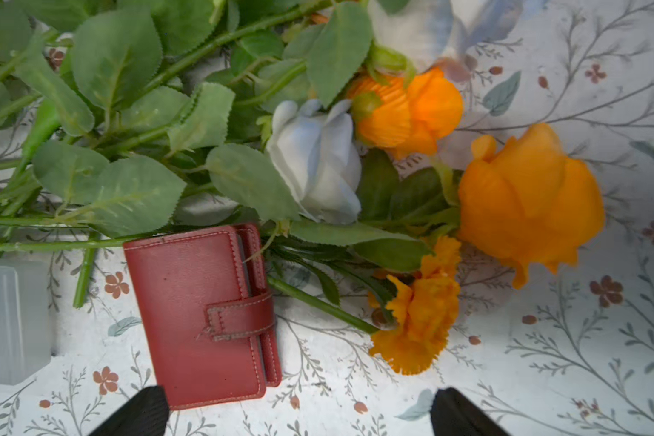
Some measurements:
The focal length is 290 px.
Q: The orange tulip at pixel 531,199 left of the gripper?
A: No
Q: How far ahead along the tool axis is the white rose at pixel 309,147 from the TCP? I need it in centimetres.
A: The white rose at pixel 309,147 is 7.6 cm ahead.
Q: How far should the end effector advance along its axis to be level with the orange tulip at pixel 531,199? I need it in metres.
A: It's 0.067 m.
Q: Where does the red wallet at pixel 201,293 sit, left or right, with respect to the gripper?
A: I'd say left.
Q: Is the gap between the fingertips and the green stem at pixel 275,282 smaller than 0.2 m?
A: Yes
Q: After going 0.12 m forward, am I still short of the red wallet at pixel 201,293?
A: No
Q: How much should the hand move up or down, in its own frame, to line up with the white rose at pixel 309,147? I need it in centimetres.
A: Go 6.3 cm up.
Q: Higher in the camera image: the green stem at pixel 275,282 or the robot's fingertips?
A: The green stem at pixel 275,282 is higher in the camera image.
